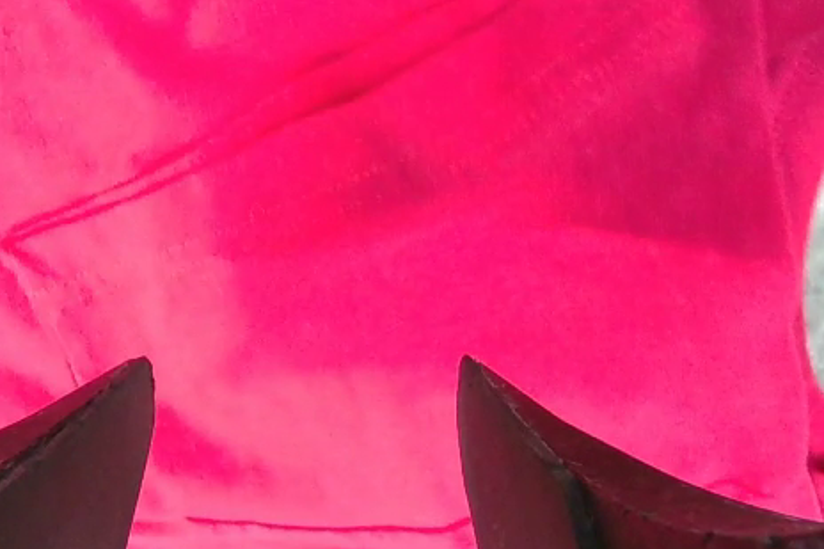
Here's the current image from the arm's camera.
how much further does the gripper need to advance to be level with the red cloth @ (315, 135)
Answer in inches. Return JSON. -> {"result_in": 2.2}
